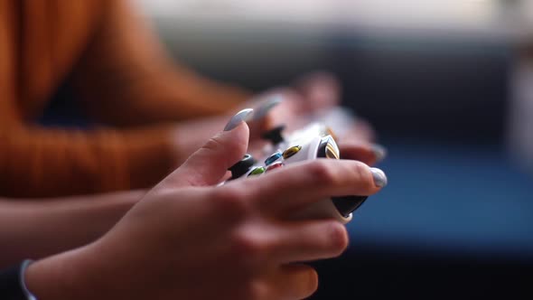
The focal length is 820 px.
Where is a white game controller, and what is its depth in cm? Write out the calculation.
Pixel: (296, 154)
Edges: (264, 135), (358, 206)
Size in the image = sqrt((358 - 264)^2 + (206 - 135)^2) = 118 px
True size: about 7.0 cm
Distance = focal length * true size / size in the image = 820 * 7.0 / 118 = 48.6 cm
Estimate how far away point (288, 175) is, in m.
0.443
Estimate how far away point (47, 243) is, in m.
0.608
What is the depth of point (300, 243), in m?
0.446
